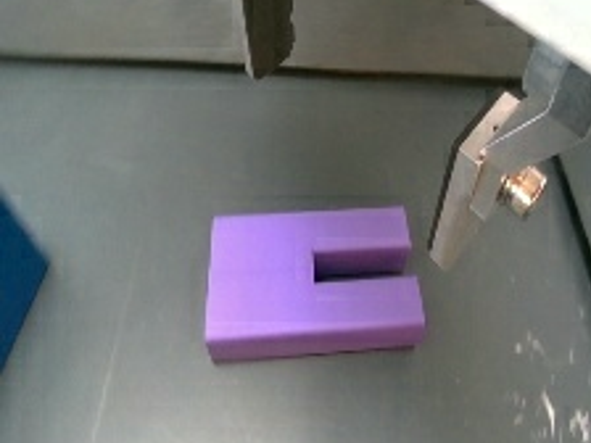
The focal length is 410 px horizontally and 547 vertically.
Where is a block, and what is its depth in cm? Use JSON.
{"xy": [304, 283], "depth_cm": 19.6}
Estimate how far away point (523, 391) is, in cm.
19.7
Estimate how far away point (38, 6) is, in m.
0.279
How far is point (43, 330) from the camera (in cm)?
20.0
